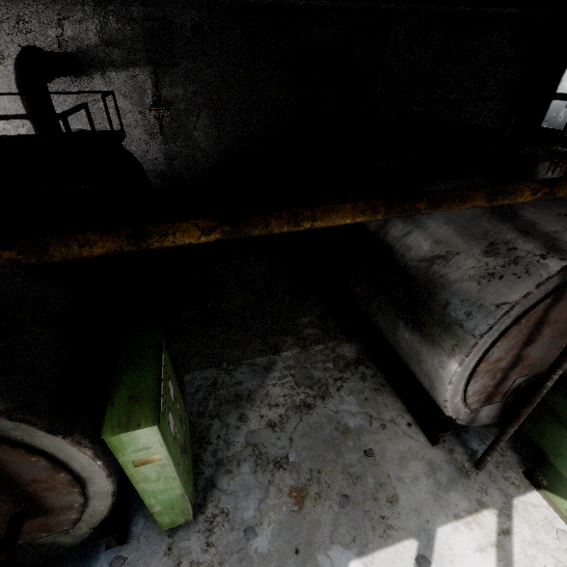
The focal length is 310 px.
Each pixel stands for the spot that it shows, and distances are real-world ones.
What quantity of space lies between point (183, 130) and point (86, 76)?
10.8 feet

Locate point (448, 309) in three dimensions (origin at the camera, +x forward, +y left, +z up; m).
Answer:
(4.02, -2.13, -0.33)

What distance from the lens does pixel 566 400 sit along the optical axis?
4.40 meters

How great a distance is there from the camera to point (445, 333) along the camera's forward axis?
159 inches

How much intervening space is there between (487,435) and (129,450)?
5.59m

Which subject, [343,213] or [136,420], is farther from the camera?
[136,420]

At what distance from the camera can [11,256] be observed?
1.28 m

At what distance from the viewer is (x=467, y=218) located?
4332 millimetres

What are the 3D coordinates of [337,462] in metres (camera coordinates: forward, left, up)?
(4.92, -0.84, -2.85)

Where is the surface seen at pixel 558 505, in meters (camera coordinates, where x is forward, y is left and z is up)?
(4.44, -3.90, -3.15)

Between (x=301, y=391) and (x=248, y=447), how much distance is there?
1.43 meters

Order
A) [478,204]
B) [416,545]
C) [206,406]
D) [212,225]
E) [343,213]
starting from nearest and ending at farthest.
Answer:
[212,225] < [343,213] < [478,204] < [416,545] < [206,406]

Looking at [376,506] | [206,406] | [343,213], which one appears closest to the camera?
[343,213]

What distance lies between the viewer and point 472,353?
3753mm

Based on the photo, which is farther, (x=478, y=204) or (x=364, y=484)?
(x=364, y=484)

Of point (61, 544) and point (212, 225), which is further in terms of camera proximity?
point (61, 544)

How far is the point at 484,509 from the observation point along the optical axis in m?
4.43

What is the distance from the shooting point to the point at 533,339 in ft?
12.8

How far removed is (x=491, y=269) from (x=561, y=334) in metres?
1.39

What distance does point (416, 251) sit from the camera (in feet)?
15.4

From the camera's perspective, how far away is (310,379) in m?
6.22

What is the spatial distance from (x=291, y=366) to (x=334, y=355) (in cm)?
99

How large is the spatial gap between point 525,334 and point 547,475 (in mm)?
2487
